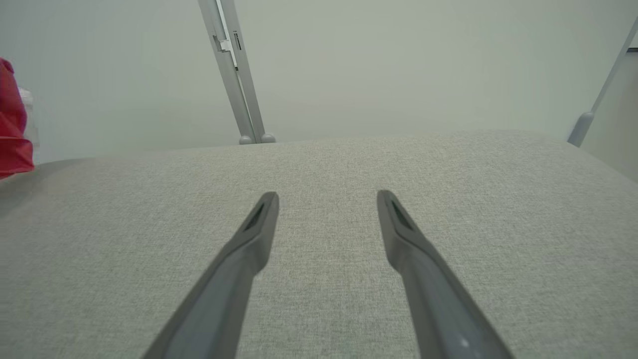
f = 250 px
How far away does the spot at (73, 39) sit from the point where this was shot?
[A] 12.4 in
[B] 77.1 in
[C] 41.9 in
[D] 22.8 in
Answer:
D
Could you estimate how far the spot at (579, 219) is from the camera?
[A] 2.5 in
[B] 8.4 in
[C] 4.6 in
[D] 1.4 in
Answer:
B
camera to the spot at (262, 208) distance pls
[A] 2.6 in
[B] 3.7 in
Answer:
B
